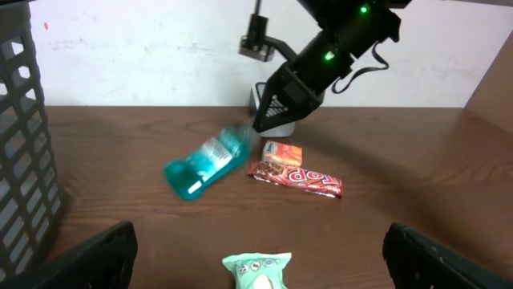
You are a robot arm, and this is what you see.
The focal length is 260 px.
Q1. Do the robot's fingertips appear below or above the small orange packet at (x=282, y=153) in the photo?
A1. Below.

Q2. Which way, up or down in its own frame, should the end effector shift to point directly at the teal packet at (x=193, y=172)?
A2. Down.

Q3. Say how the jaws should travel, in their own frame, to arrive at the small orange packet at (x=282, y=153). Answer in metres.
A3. Right: 0.047 m, then down: 0.169 m, then forward: 0.381 m.

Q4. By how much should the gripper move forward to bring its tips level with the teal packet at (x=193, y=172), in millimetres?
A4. 275 mm.

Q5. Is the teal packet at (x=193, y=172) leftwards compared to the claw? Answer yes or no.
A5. Yes.

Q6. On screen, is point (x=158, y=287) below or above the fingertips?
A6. Below.

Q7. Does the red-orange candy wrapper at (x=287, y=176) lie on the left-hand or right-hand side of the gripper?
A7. Right.

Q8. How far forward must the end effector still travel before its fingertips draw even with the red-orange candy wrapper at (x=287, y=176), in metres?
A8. 0.326 m.

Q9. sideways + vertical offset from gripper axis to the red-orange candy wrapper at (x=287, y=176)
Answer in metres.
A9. Right: 0.052 m, then down: 0.185 m.

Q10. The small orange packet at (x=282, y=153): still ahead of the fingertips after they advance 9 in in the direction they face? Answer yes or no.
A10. Yes.

